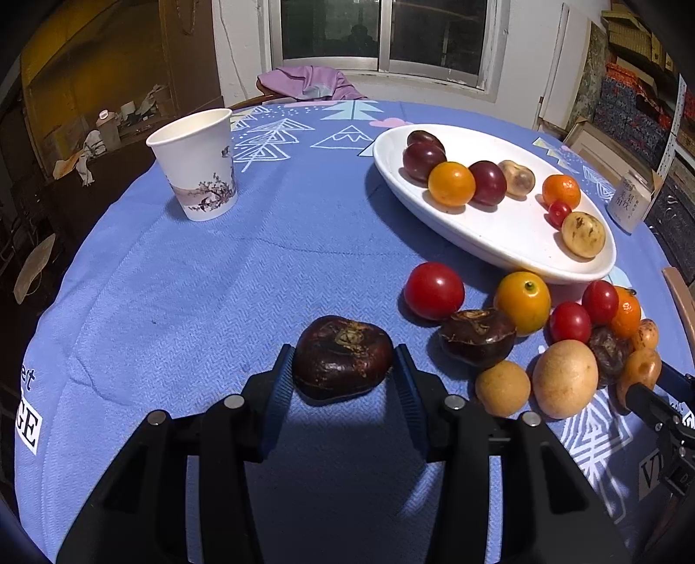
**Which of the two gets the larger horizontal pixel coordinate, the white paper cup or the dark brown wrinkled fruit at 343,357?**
The dark brown wrinkled fruit

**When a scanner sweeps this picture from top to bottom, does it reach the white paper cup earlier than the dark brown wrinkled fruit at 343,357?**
Yes

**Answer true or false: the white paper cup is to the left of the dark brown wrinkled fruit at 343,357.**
True

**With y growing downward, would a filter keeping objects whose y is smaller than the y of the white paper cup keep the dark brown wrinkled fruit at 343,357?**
No

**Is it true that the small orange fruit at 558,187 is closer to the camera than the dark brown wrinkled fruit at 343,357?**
No

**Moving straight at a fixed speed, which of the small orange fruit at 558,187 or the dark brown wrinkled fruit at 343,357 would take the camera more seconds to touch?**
The small orange fruit

